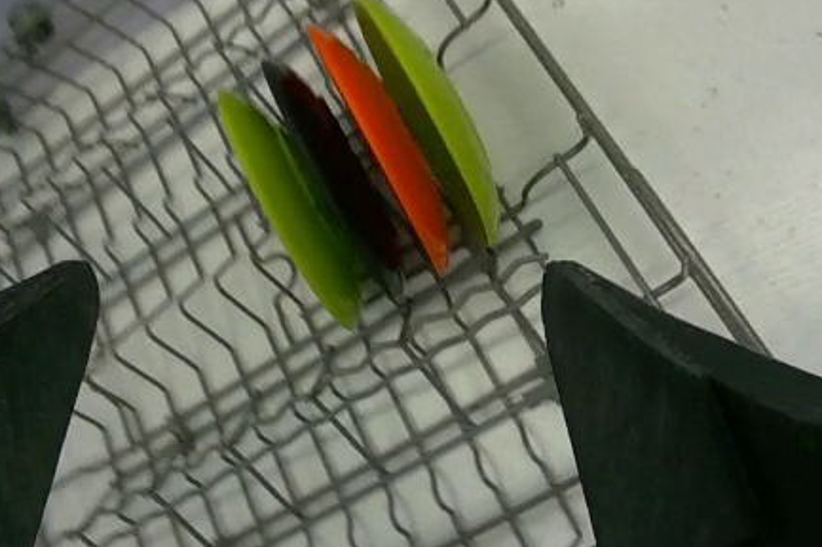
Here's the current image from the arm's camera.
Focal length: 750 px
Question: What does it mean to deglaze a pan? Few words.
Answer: Loosening browned bits with liquid

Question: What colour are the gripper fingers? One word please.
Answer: Black

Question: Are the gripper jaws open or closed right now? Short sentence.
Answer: The gripper jaws are open.

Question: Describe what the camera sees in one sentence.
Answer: Several colourful dishes are lined up in a grey wire rack on a pale surface, with two dark gripper fingers at the sides of the view.

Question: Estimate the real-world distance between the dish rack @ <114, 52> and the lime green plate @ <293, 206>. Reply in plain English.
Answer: Straight line: 0.297 m.

